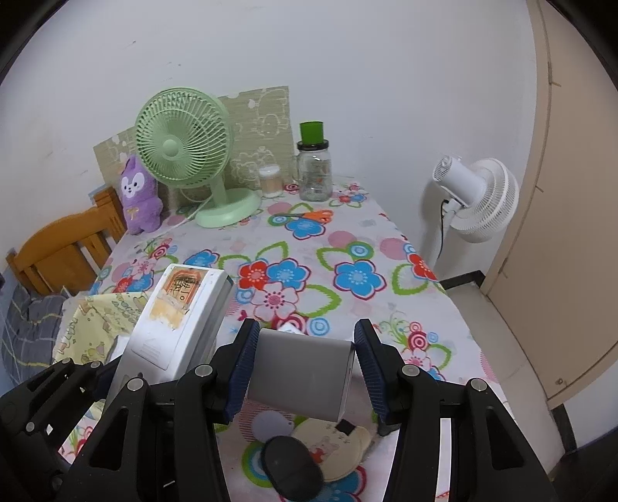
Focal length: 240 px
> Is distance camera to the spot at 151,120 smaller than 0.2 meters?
nope
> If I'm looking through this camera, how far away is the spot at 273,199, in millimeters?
about 580 millimeters
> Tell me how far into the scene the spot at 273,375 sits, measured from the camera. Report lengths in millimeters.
about 98 millimeters
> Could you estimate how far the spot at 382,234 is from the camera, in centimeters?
about 43.5 centimeters
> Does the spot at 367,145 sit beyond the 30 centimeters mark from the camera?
yep
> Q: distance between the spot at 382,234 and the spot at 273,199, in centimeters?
about 29.2 centimeters
